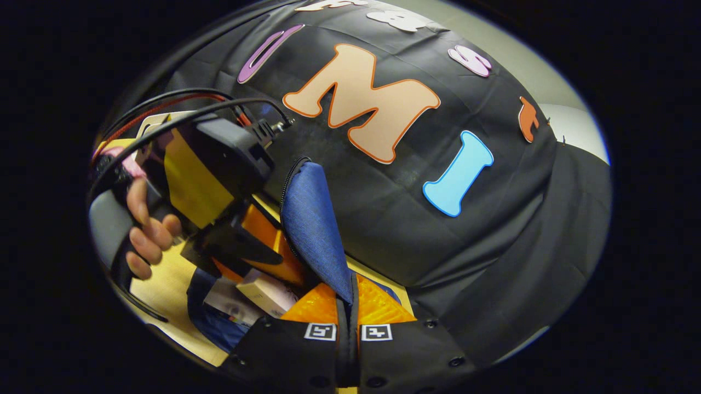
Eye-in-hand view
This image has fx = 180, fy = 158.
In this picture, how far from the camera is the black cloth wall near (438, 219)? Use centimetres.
around 49 cm
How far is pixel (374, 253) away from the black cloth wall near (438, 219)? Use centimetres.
around 24 cm
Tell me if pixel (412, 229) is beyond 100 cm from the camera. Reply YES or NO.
NO
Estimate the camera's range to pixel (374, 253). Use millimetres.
around 553 mm
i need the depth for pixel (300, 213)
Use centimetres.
around 11 cm
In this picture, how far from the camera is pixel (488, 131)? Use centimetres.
around 38 cm
